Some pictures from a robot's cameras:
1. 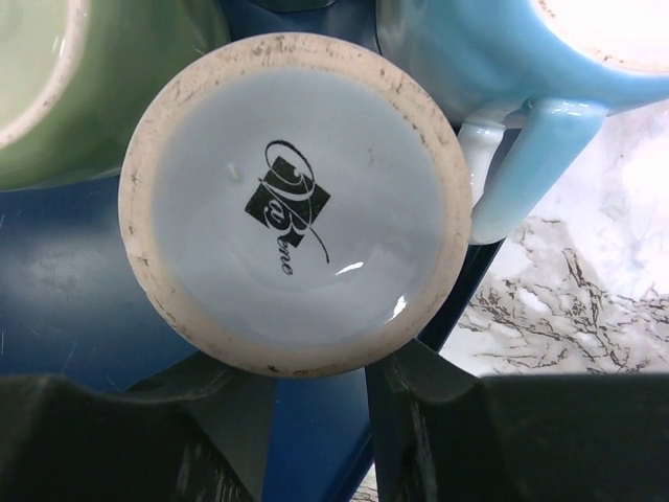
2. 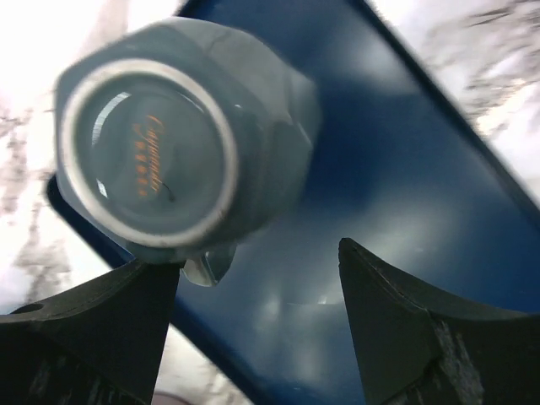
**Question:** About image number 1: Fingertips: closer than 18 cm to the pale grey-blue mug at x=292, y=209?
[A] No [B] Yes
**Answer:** B

